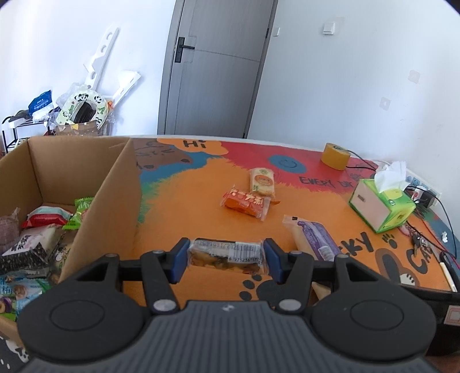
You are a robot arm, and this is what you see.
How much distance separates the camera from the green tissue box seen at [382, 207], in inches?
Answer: 12 in
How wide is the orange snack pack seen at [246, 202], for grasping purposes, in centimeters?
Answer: 3 cm
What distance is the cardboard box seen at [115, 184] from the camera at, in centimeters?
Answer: 15 cm
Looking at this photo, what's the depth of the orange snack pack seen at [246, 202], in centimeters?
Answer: 29 cm
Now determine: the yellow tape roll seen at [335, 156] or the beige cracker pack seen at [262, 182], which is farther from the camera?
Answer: The yellow tape roll
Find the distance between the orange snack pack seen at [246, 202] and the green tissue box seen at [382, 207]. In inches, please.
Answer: 9 in
